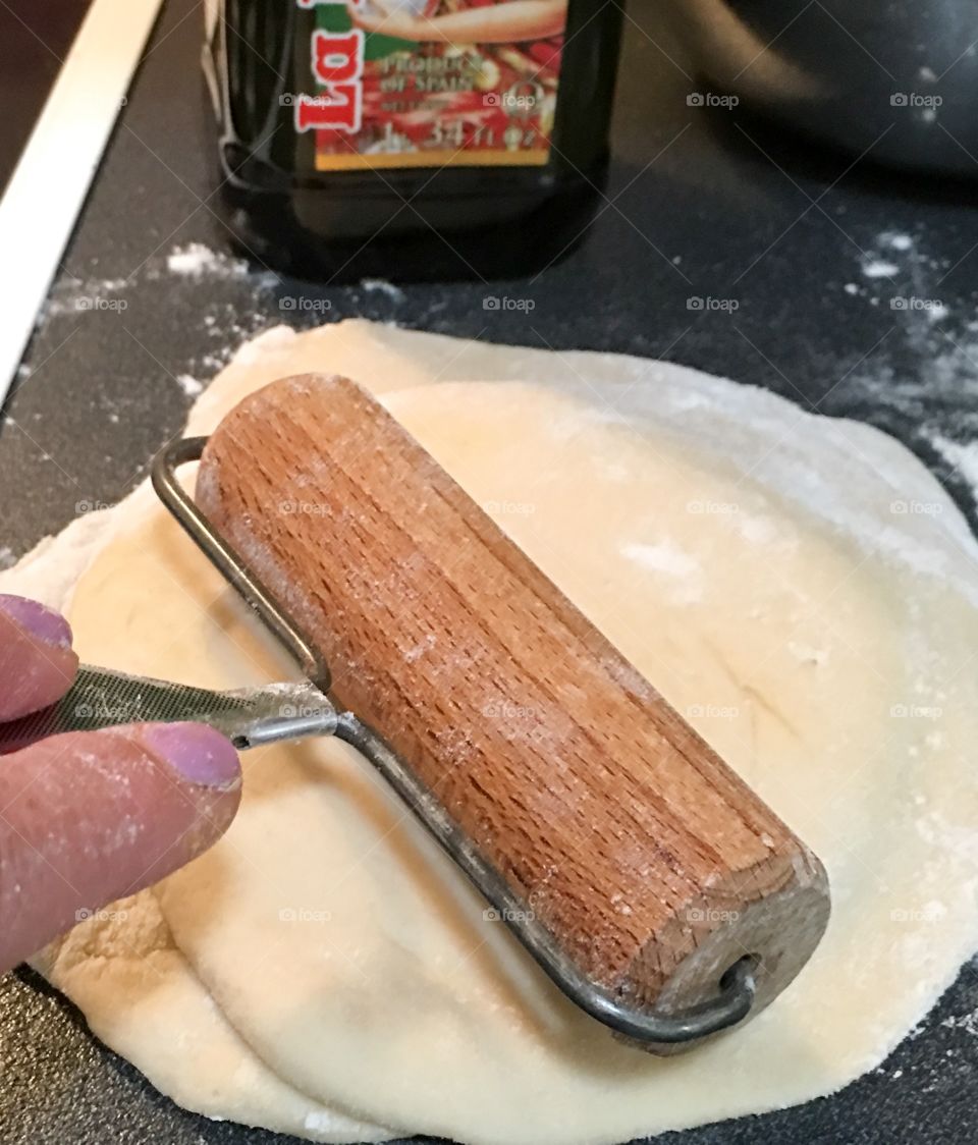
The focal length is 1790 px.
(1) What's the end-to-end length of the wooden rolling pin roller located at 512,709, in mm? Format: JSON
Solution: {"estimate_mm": 104}
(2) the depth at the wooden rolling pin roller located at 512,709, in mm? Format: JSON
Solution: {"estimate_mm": 231}
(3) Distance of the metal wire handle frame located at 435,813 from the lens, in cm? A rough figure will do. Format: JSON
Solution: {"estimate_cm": 23}
